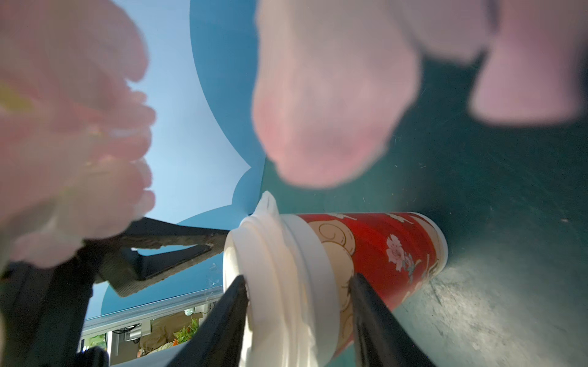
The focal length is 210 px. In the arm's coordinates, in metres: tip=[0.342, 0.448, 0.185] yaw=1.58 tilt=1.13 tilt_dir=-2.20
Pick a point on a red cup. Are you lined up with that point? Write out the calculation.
Red cup: at (389, 246)
Where the gripper would land, going straight down: (414, 263)
Error right in the picture ≈ 0.004 m
Error up in the picture ≈ 0.015 m
Picture right, in the arm's axes = (cos(yaw), sin(yaw)) = (cos(1.58), sin(1.58)) = (-0.009, 1.000)
Picture up, in the arm's axes = (-sin(yaw), cos(yaw)) = (-1.000, -0.009)
Move = error right × picture right + error up × picture up = 0.004 × (-0.009, 1.000) + 0.015 × (-1.000, -0.009) = (-0.015, 0.004) m
Goal = tip + move = (0.342, 0.448) + (-0.015, 0.004) = (0.327, 0.452) m
Distance to move = √((-0.015)² + 0.004²) = 0.016 m
Lined up (within 0.02 m)? 0.016 < 0.02, so yes
